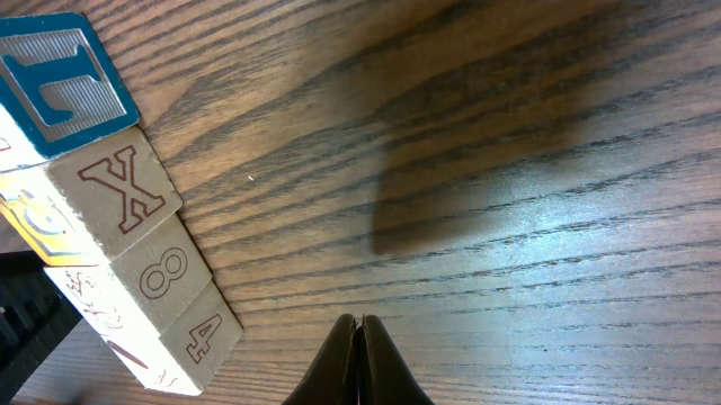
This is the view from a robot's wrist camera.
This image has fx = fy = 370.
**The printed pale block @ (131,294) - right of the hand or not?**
Nope.

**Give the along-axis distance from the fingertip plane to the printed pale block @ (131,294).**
1.2 cm.

